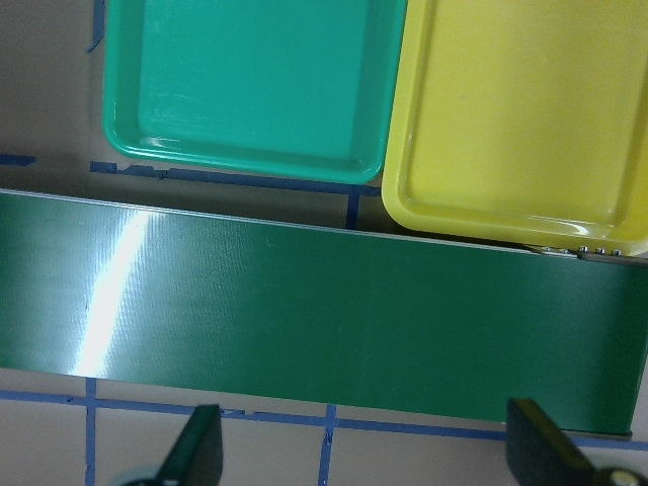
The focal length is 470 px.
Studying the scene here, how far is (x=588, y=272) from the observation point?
1.257 feet

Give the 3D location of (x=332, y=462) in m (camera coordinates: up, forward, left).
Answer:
(-0.228, 0.488, -0.007)

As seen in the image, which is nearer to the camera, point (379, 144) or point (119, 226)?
point (119, 226)

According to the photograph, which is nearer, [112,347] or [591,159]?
[112,347]

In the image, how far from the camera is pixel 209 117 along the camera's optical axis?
431 mm

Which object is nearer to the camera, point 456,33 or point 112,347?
point 112,347

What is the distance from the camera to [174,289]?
0.39 m

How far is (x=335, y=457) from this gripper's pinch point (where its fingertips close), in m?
0.37

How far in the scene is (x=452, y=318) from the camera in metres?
0.39

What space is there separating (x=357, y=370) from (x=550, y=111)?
29.0cm

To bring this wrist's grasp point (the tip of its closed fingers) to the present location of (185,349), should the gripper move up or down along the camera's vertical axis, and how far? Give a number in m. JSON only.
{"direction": "down", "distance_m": 0.031}

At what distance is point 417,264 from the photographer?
38.2cm

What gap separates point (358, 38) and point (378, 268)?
0.677 ft

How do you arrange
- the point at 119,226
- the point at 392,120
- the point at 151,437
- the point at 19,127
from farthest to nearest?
the point at 151,437, the point at 19,127, the point at 392,120, the point at 119,226

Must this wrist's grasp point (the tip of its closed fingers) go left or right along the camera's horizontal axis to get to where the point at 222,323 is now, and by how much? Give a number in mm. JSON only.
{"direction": "left", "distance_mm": 98}

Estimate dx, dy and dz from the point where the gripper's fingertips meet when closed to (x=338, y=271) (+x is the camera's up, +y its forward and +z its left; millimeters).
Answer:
(34, 223, 2)

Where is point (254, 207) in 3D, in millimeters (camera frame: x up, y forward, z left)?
(34, 446, 68)

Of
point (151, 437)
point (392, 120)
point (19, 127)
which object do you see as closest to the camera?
point (392, 120)

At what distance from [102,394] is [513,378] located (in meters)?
0.40

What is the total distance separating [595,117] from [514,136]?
0.248 ft

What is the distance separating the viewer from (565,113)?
0.43 meters

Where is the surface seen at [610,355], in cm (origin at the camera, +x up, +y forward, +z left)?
(-9.5, 39.4, -23.8)

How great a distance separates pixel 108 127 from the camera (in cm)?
41.0

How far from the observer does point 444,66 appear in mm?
423

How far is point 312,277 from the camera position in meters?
0.38

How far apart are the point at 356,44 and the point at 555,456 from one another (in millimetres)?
383

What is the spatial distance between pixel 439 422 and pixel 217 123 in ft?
1.20
